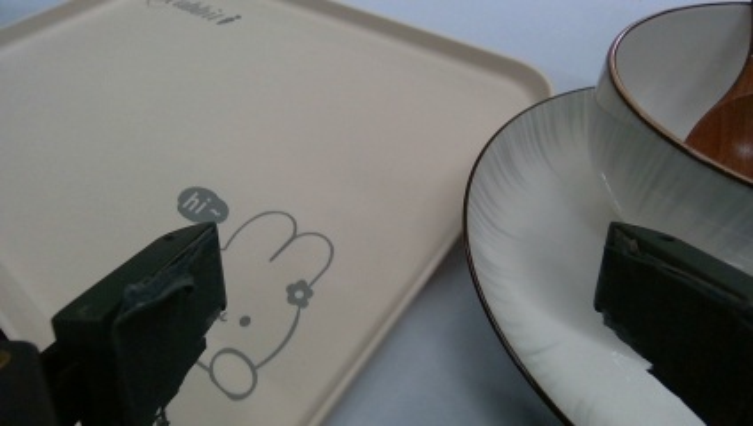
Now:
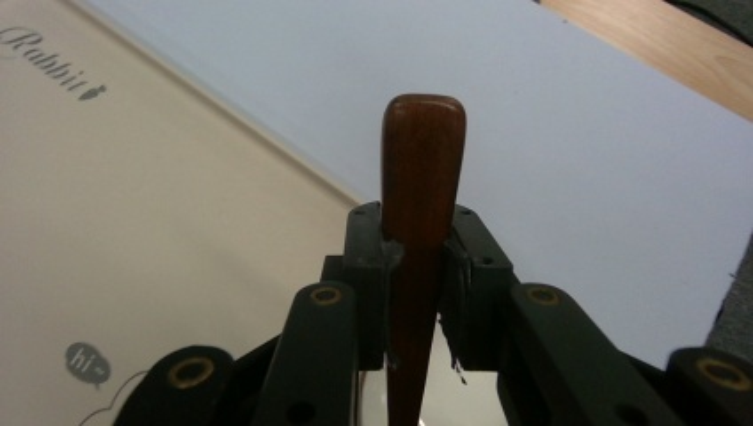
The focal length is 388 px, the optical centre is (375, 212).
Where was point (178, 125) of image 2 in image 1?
[307, 32]
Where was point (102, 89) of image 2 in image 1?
[237, 17]
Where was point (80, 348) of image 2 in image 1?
[194, 192]
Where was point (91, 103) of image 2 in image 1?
[229, 26]
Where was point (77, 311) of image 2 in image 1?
[196, 162]
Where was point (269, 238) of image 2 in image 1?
[406, 99]
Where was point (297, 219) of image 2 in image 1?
[435, 85]
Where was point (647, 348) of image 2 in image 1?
out of view
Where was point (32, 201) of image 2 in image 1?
[164, 85]
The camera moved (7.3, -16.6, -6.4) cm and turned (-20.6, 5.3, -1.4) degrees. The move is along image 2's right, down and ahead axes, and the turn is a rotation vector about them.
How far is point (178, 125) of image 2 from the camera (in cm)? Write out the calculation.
In image 1: (307, 32)
Lens distortion: small
With the camera's turn undone = (307, 32) rotated by (20.6, -5.3, 1.4) degrees = (250, -194)
Disparity in y = -194 - 125 = -319 px
Pixels from centre = -194 - 212 = -406 px
Depth = (focal length * move down - pixels from centre * move ahead) / disparity = (388 * (-16.6) - (-406) * (-6.4)) / (-319) = (-6440.8 - 2598.4) / (-319) = -9039.2 / (-319) = 28.3 cm
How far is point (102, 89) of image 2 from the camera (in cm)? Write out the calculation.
In image 1: (237, 17)
Lens distortion: small
With the camera's turn undone = (237, 17) rotated by (20.6, -5.3, 1.4) degrees = (149, -231)
Disparity in y = -231 - 89 = -320 px
Pixels from centre = -231 - 212 = -443 px
Depth = (focal length * move down - pixels from centre * move ahead) / disparity = (388 * (-16.6) - (-443) * (-6.4)) / (-320) = (-6440.8 - 2835.2) / (-320) = -9276 / (-320) = 29.0 cm
